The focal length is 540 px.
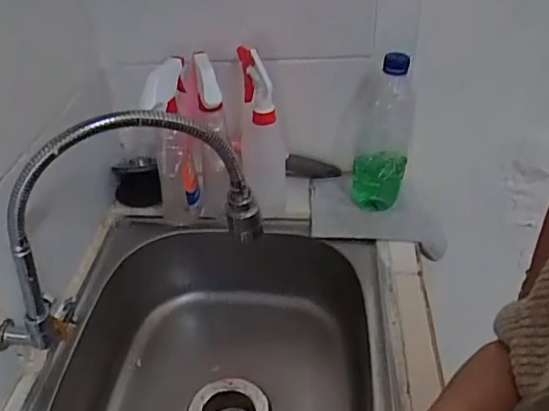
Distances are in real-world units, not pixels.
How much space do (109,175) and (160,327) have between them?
25.3 centimetres

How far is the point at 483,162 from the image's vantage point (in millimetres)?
837

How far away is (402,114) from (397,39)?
0.741ft

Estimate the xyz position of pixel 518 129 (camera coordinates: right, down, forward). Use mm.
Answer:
(358, -112, 820)

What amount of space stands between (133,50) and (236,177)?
0.289m

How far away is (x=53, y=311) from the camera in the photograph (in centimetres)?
58.2

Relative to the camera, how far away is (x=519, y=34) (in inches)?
28.10

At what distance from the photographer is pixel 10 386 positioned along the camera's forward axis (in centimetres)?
59.9

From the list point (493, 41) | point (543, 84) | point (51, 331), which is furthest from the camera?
point (543, 84)

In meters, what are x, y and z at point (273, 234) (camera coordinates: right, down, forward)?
(-0.002, 0.042, 0.790)

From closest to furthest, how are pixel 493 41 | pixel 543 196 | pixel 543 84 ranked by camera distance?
1. pixel 493 41
2. pixel 543 84
3. pixel 543 196

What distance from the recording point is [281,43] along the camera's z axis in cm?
71.3

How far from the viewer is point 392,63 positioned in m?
0.691

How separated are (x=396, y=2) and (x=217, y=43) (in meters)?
0.283

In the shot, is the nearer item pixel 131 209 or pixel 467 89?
pixel 467 89

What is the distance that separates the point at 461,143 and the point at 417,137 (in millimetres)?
84

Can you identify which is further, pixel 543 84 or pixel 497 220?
pixel 497 220

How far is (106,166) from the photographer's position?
87.2 centimetres

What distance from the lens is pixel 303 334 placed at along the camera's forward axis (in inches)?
32.58

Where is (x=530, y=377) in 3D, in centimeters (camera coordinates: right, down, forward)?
(16.1, 10.8, 35.0)

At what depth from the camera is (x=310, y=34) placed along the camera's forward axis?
717mm

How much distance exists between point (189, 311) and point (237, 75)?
376 millimetres

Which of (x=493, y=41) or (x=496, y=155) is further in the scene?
(x=496, y=155)
